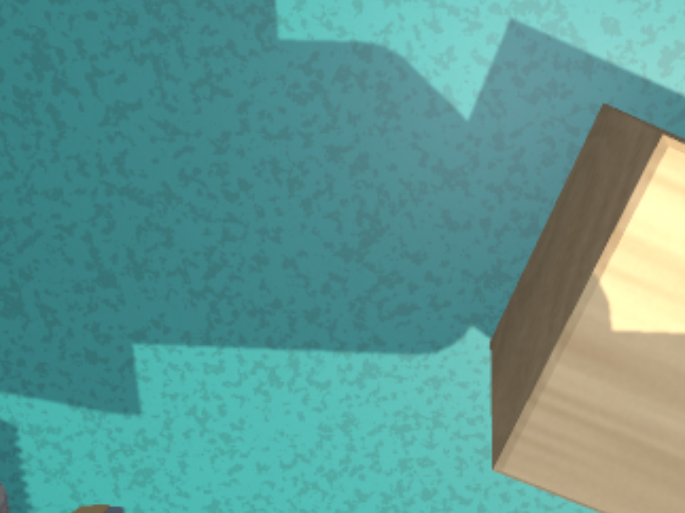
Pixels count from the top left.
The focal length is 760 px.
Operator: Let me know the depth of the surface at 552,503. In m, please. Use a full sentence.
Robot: The z-distance from the camera to the surface at 552,503 is 0.140 m.
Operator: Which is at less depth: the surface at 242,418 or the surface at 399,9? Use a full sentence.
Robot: Looking at the surface at 242,418 and the surface at 399,9, what sits nearer the lens is the surface at 399,9.
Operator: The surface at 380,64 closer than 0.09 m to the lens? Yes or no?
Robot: No
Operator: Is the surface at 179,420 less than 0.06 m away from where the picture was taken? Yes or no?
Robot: No
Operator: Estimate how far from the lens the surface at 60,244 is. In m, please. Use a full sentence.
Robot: The estimated depth of the surface at 60,244 from the camera is 0.143 m.
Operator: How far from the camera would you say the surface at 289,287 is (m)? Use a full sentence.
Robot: In this image, the depth of the surface at 289,287 is roughly 0.138 m.
